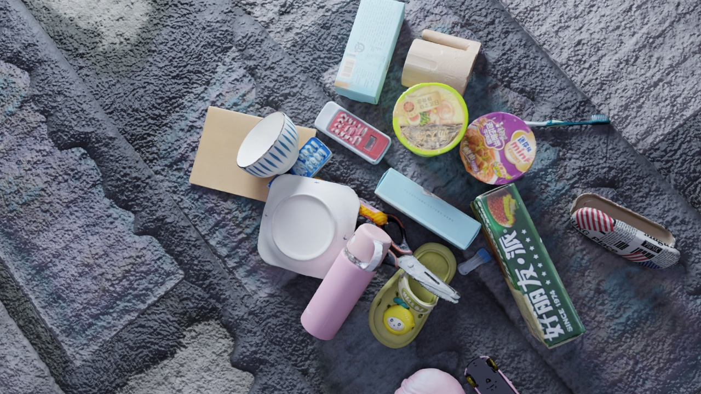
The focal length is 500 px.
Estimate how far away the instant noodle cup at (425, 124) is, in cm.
80.6
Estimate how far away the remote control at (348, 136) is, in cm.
87.3
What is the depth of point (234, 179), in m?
0.896
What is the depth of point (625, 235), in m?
0.734
